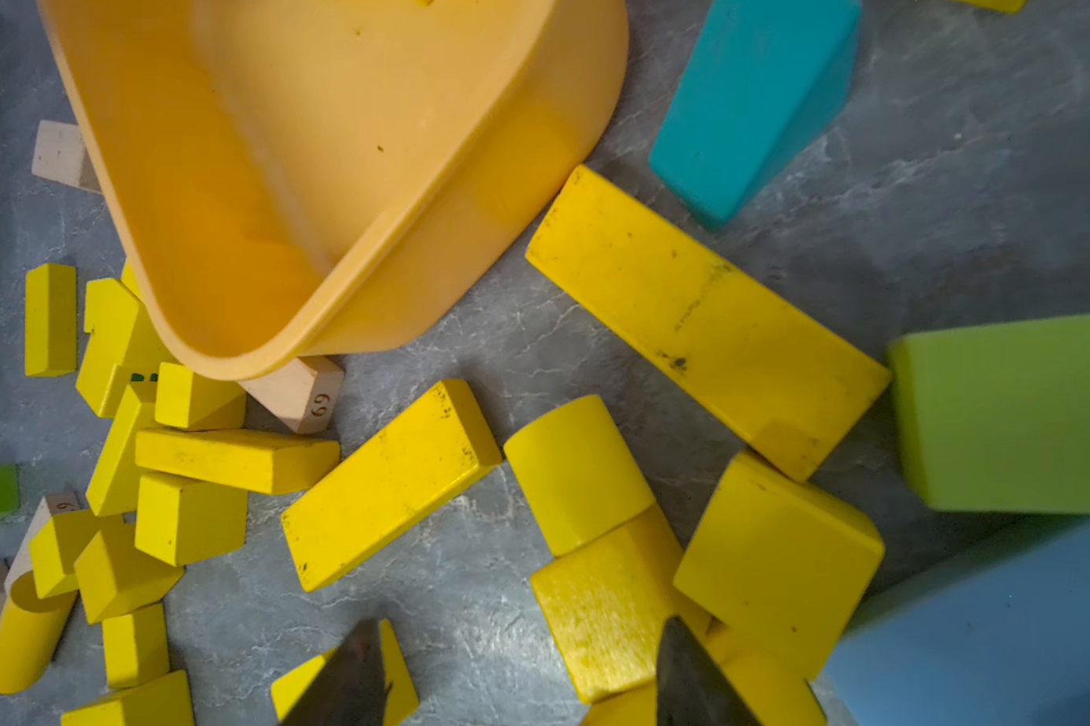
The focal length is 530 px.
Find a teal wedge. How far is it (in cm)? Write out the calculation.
Position in the image: (752, 70)
Endpoints: (691, 57), (835, 117)
Apparent size = √((835 − 691)² + (117 − 57)²) = 156 px
Physical size ≈ 3.6 cm
Distance = focal length × physical size / apparent size = 530 × 3.6 / 156 = 12.2 cm
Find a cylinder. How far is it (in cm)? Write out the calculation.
Position in the image: (578, 469)
Endpoints: (527, 499), (628, 448)
Apparent size = √((628 − 527)² + (499 − 448)²) = 113 px
Physical size ≈ 2.9 cm
Distance = focal length × physical size / apparent size = 530 × 2.9 / 113 = 13.6 cm
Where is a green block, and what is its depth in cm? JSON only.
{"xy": [1021, 414], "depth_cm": 9.0}
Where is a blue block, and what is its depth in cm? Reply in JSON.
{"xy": [1032, 661], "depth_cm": 9.8}
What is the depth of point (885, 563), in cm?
12.2
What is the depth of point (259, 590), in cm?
22.7
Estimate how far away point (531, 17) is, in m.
0.098
